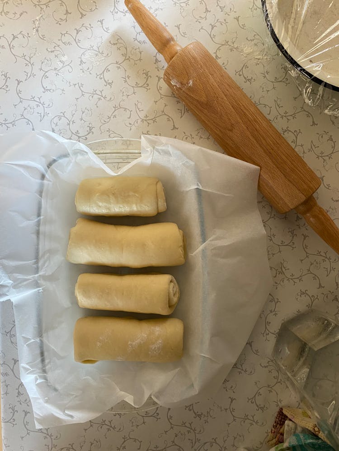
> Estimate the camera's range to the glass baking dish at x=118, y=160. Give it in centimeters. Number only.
60.2
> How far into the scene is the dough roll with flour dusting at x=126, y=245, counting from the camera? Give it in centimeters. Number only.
57.9
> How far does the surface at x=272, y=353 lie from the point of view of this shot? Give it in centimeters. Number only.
60.0
